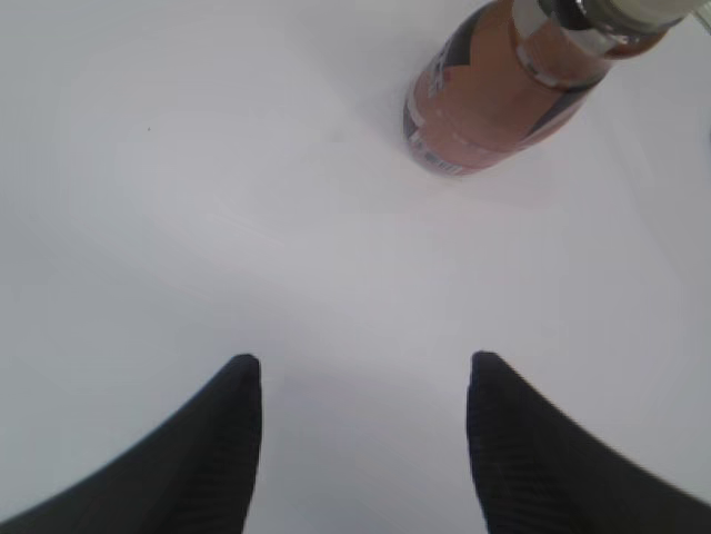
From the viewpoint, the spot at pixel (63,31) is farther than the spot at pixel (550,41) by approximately 87 mm.
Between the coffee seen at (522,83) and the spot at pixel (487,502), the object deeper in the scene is the coffee seen at (522,83).
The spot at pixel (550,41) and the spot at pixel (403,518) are 222 mm apart.
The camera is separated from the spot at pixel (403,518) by 268 mm.
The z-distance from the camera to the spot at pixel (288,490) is 259 mm.
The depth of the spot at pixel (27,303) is 242 mm.
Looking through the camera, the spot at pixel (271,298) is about 261 mm away.
